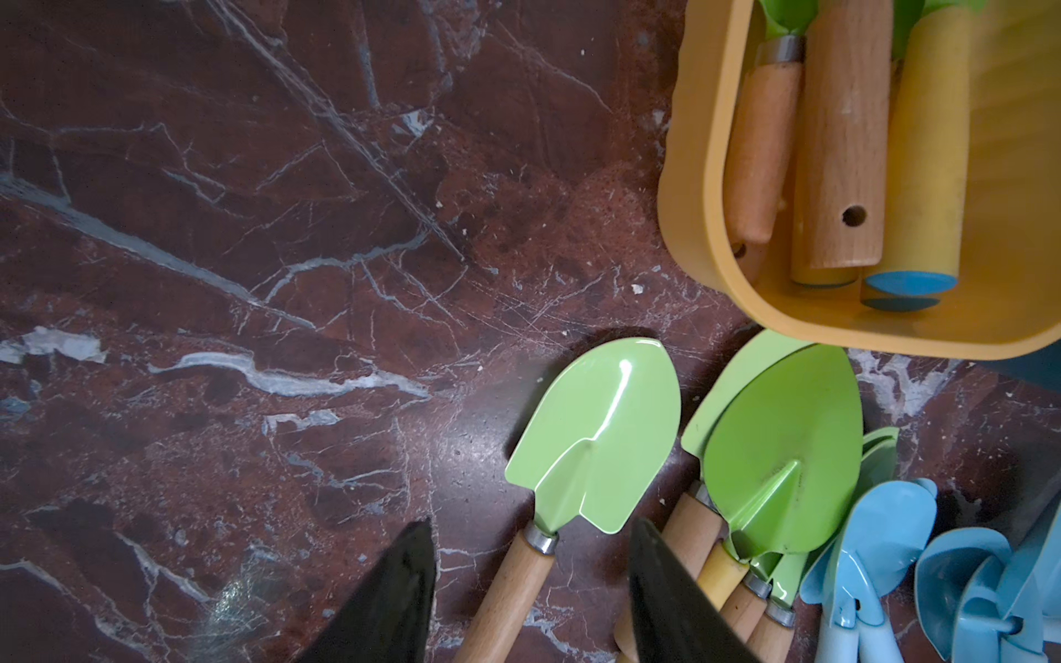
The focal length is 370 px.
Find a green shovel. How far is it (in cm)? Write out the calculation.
Pixel: (594, 445)
Opposite edges: (505, 470), (608, 533)
Size in pixels = √((608 − 505)² + (533 − 470)²) = 121 px
True size ≈ 6.6 cm
Depth = focal length × true size / size in pixels = 370 × 6.6 / 121 = 20.2 cm
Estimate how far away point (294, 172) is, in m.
0.161
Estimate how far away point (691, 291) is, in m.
0.188
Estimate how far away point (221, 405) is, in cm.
17.8
